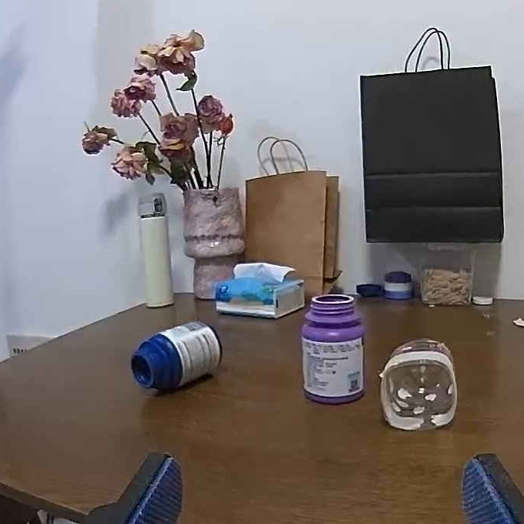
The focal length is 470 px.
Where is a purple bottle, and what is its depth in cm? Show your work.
Pixel: (331, 331)
Endpoints: (332, 294), (332, 403)
Apparent span = 403 - 294 = 109 px
Physical span ~ 10.6 cm
Distance = focal length * physical span / apparent span = 470 * 10.6 / 109 = 45.7 cm
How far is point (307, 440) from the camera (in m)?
0.392
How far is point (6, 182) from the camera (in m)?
1.230
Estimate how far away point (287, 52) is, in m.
0.918
